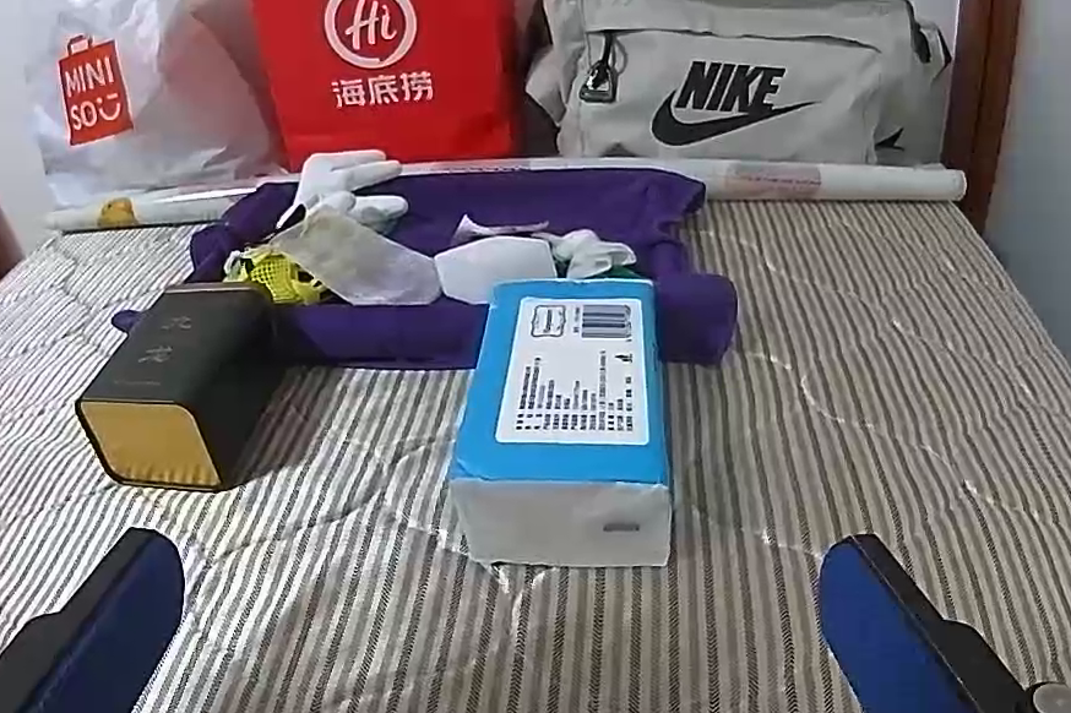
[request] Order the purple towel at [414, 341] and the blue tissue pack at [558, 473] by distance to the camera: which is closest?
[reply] the blue tissue pack
